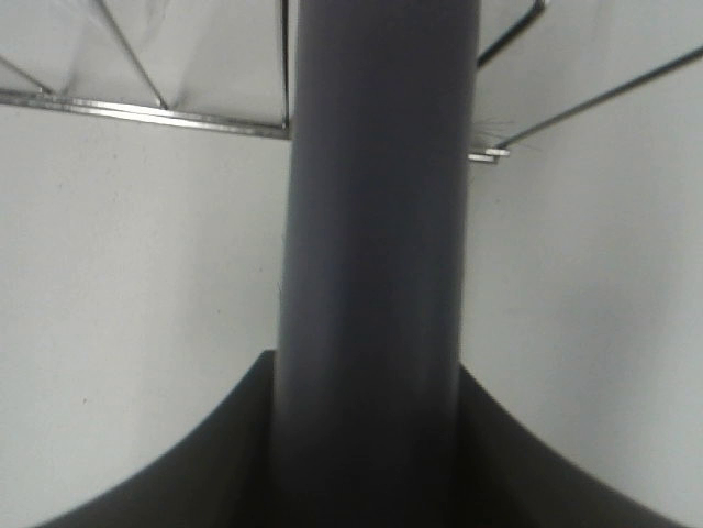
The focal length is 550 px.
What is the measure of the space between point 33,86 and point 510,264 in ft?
0.59

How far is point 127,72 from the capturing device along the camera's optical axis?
189mm

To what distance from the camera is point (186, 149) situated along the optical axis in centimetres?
19.2

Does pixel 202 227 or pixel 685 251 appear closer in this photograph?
pixel 202 227

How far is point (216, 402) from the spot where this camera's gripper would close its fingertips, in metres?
0.09

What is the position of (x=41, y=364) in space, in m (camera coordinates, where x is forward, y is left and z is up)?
(0.189, 0.106, -0.041)

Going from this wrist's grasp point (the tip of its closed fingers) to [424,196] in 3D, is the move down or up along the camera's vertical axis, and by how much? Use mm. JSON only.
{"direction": "up", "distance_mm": 40}

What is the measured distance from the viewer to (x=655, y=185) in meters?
0.21

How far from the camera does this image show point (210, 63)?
0.630 ft

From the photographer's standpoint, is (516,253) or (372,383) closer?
(372,383)

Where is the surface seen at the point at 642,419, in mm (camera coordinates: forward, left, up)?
(219, -114, -69)

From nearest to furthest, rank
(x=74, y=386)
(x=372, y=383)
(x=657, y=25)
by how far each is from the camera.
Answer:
1. (x=372, y=383)
2. (x=74, y=386)
3. (x=657, y=25)

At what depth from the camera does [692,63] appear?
214mm

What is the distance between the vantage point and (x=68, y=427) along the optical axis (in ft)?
0.63

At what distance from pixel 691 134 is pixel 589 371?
100 millimetres

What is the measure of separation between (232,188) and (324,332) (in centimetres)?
10.9

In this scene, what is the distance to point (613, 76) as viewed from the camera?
21.0 centimetres

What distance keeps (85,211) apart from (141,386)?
63 mm

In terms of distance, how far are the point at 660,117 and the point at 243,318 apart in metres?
0.18

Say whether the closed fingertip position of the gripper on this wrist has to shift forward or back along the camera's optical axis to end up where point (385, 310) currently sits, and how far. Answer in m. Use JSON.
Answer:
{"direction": "back", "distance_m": 0.022}

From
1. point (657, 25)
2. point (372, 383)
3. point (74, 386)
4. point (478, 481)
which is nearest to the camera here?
point (478, 481)

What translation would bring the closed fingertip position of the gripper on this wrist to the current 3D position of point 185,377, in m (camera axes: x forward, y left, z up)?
(0.075, 0.059, -0.016)

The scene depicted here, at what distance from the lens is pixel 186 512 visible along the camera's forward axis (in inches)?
2.47

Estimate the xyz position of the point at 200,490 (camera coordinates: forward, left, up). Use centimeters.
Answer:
(6.8, 1.8, -3.0)

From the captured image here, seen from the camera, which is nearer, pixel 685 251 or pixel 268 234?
pixel 268 234

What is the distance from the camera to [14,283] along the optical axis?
0.614 ft

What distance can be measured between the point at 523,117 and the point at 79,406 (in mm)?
190
